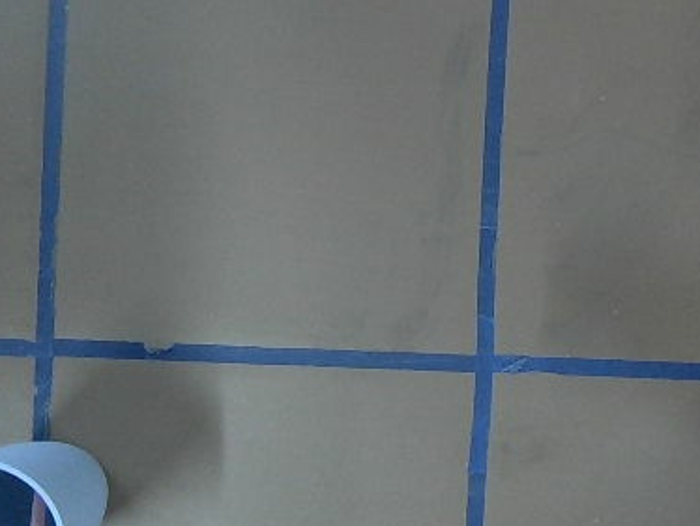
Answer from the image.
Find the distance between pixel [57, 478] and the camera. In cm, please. 43 centimetres
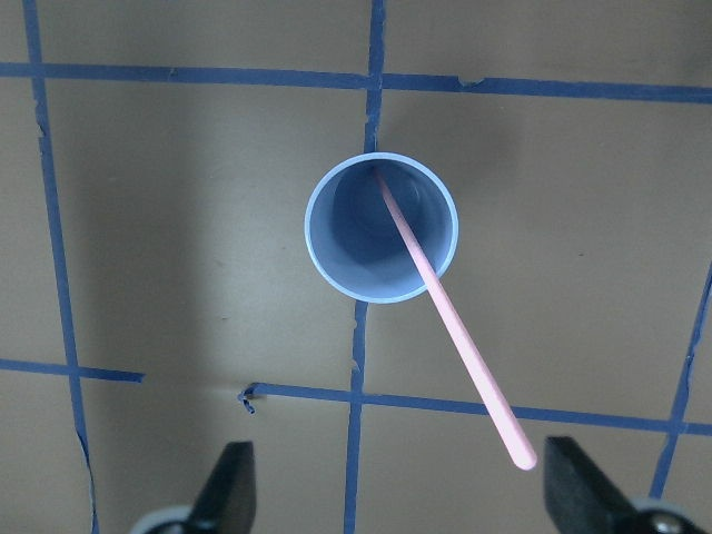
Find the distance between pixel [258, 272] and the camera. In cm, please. 39 centimetres
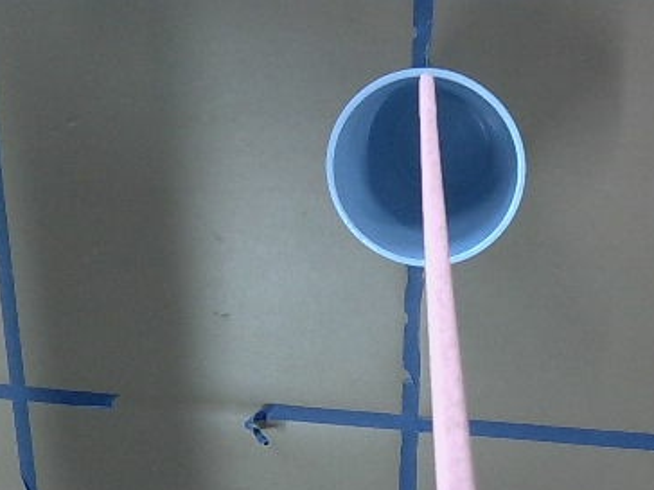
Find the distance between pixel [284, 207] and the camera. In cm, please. 46 centimetres
